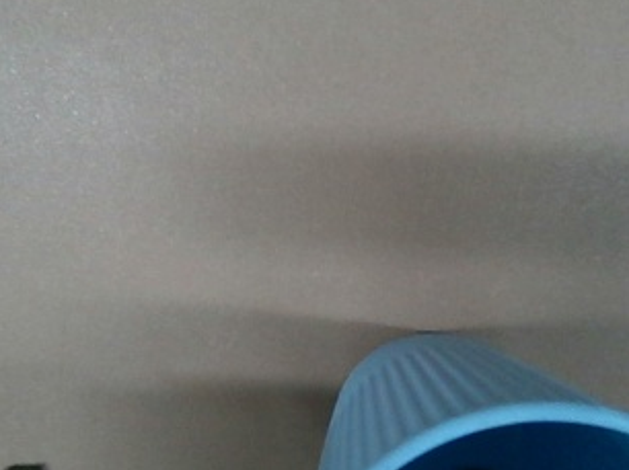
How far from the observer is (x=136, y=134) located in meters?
0.22

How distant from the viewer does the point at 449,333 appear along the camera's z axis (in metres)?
0.23

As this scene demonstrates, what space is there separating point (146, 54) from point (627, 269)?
14.9 centimetres

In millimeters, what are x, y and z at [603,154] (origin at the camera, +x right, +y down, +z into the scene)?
(81, -23, 226)

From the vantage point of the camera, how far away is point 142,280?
224 millimetres

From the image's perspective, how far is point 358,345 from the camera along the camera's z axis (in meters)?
0.23

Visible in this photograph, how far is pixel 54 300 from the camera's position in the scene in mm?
224

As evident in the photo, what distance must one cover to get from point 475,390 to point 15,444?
5.67 inches

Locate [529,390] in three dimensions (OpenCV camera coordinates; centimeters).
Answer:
(4.0, 2.9, 15.0)

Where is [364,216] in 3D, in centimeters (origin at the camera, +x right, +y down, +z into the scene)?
(1.4, -0.5, 22.5)

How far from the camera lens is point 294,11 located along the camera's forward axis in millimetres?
218

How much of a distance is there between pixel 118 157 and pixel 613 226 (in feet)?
0.46

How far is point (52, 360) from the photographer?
0.741ft

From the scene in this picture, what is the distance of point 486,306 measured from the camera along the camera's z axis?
22.9 cm

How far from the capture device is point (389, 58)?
0.724ft

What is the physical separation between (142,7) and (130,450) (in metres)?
0.13

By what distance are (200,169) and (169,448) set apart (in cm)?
8.1

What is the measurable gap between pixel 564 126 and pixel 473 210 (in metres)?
0.04
